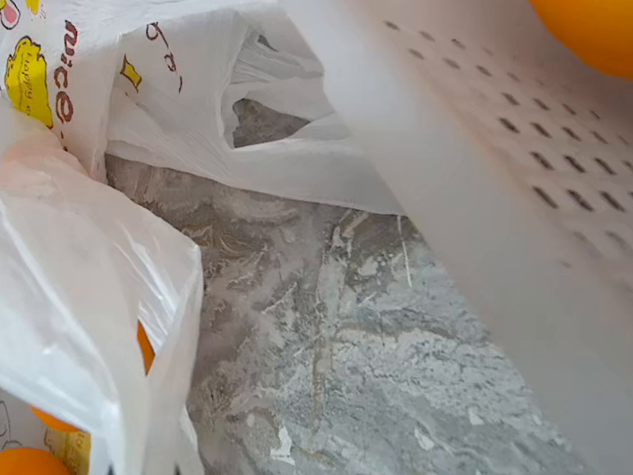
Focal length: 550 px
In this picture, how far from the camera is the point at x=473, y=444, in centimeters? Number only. 21.6
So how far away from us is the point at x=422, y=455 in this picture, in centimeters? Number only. 22.4
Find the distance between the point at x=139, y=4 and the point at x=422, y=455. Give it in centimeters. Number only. 24.7
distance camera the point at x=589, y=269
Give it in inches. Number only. 4.3
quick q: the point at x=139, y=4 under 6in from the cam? No
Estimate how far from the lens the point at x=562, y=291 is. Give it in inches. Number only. 4.2
